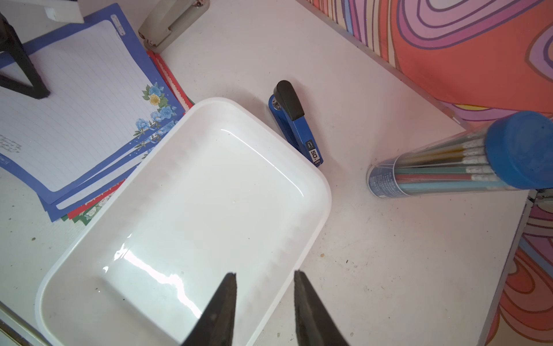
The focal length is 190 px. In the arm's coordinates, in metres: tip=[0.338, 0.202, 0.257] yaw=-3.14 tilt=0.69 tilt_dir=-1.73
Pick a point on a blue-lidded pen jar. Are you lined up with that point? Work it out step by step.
Blue-lidded pen jar: pixel (481, 163)
Spot straight below the gripper: (249, 236)
Gap right in the picture ≈ 0.220 m
Gap up in the picture ≈ 0.081 m
Picture right, in the arm's axes = (cos(yaw), sin(yaw)) = (cos(-3.14), sin(-3.14)) = (-1.000, -0.002)
Picture up, in the arm's axes = (-sin(yaw), cos(yaw)) = (0.002, -1.000)
Move = gap right * picture right + gap up * picture up = 0.220 * (-1.000, -0.002) + 0.081 * (0.002, -1.000) = (-0.220, -0.081) m
New position = tip + move = (0.338, 0.202) + (-0.220, -0.081) = (0.118, 0.121) m
Length of the move = sqrt((-0.220)^2 + (-0.081)^2) = 0.234 m
Lined up (within 0.02 m)? 0.234 >= 0.02, so no
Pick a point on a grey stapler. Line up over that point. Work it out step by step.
Grey stapler: pixel (173, 15)
Spot straight below the gripper: (249, 236)
Gap right in the picture ≈ -0.149 m
Gap up in the picture ≈ 0.364 m
Picture right, in the arm's axes = (cos(yaw), sin(yaw)) = (cos(-3.14), sin(-3.14)) = (-1.000, -0.002)
Picture up, in the arm's axes = (-sin(yaw), cos(yaw)) = (0.002, -1.000)
Move = gap right * picture right + gap up * picture up = -0.149 * (-1.000, -0.002) + 0.364 * (0.002, -1.000) = (0.150, -0.364) m
New position = tip + move = (0.338, 0.202) + (0.150, -0.364) = (0.488, -0.162) m
Length of the move = sqrt(0.150^2 + (-0.364)^2) = 0.394 m
Lined up before moving (within 0.02 m)? 0.394 >= 0.02, so no
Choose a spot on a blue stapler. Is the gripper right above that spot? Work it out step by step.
Blue stapler: pixel (285, 106)
Spot straight below the gripper: (249, 236)
Gap right in the picture ≈ 0.051 m
Gap up in the picture ≈ 0.198 m
Picture right, in the arm's axes = (cos(yaw), sin(yaw)) = (cos(-3.14), sin(-3.14)) = (-1.000, -0.002)
Picture up, in the arm's axes = (-sin(yaw), cos(yaw)) = (0.002, -1.000)
Move = gap right * picture right + gap up * picture up = 0.051 * (-1.000, -0.002) + 0.198 * (0.002, -1.000) = (-0.051, -0.198) m
New position = tip + move = (0.338, 0.202) + (-0.051, -0.198) = (0.287, 0.004) m
Length of the move = sqrt((-0.051)^2 + (-0.198)^2) = 0.204 m
Lined up (within 0.02 m)? 0.204 >= 0.02, so no
